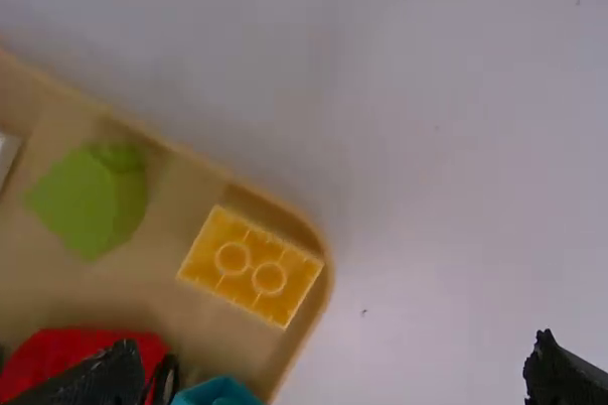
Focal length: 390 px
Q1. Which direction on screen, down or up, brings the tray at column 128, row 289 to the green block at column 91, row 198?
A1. up

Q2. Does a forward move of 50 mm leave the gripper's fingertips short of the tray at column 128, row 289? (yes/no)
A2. Yes.

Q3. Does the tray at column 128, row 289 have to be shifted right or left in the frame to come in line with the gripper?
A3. right

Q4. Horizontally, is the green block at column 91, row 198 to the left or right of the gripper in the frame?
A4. left

